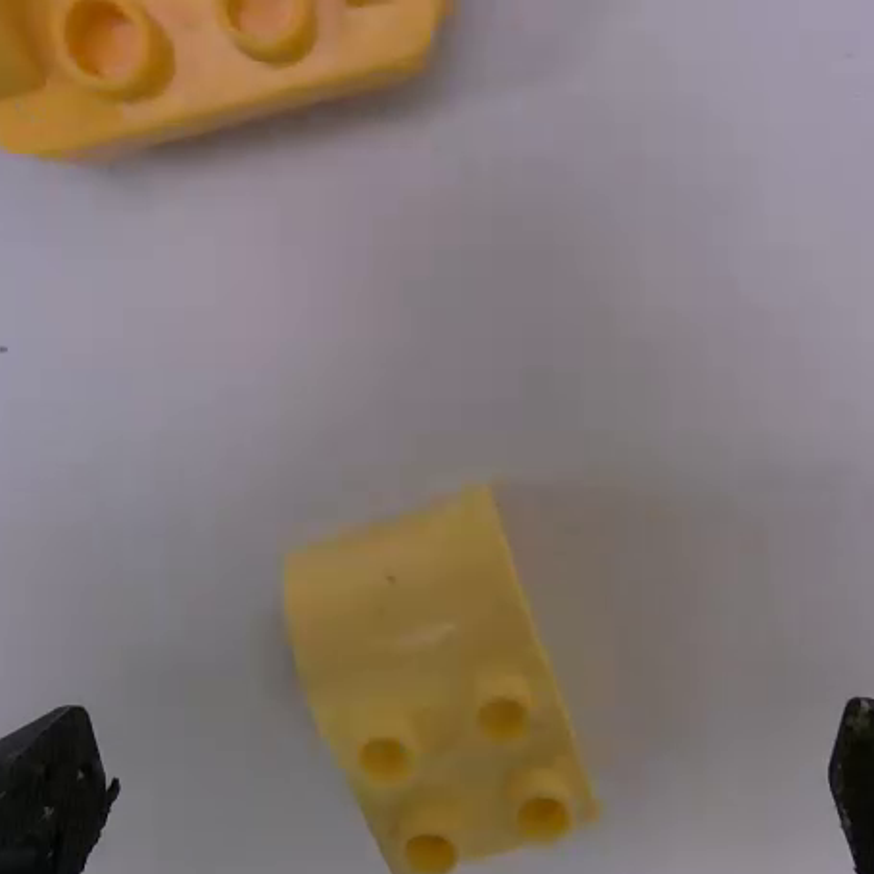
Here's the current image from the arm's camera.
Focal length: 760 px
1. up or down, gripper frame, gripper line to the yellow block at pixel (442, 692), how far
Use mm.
up: 5 mm
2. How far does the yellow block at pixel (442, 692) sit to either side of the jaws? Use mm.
left: 3 mm
